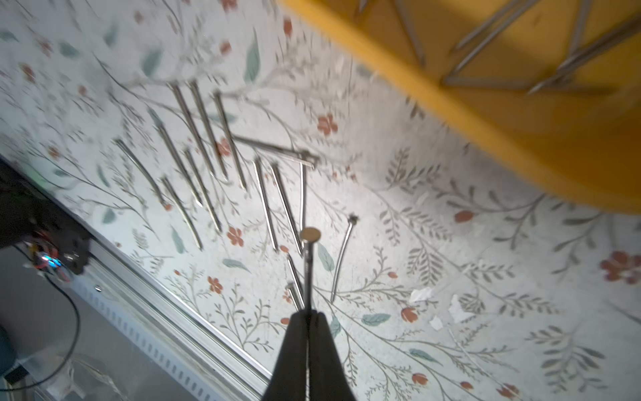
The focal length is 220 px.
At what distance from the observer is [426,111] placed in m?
0.133

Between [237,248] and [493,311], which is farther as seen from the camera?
[237,248]

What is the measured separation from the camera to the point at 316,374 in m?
0.063

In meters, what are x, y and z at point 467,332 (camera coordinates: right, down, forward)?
(0.112, 0.091, 0.161)

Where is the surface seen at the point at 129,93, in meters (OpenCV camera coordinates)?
(-0.160, -0.084, 0.197)

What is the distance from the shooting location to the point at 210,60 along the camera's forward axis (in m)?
0.166

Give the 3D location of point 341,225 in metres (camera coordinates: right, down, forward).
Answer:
(0.023, 0.020, 0.169)

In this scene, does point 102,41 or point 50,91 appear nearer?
point 102,41

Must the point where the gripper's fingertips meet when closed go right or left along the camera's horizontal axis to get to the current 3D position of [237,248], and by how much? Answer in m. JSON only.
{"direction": "left", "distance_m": 0.069}

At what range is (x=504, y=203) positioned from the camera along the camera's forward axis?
0.437ft

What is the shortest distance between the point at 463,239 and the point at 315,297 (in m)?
0.120

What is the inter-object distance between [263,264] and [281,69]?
14.7 cm

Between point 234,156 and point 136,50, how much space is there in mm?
115

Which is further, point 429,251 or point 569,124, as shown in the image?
point 429,251

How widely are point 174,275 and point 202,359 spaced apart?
4.26 inches

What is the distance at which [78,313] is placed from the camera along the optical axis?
33.0 centimetres

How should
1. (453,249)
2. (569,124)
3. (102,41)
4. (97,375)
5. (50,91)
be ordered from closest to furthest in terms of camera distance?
1. (569,124)
2. (453,249)
3. (102,41)
4. (50,91)
5. (97,375)

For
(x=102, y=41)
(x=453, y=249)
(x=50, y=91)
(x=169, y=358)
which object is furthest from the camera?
(x=169, y=358)

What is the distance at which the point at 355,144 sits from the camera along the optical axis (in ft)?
0.494

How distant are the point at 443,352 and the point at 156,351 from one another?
13.24 inches

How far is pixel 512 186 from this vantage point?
0.130m

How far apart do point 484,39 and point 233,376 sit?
356mm

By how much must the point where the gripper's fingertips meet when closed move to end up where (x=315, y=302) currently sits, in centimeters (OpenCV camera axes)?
(0.3, 3.5, 10.0)

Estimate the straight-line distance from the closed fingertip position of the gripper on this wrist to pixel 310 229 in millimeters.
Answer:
82

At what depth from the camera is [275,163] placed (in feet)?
0.563

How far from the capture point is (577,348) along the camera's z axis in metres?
0.142

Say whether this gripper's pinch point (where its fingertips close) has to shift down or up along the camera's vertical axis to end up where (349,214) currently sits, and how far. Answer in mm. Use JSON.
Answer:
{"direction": "up", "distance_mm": 39}
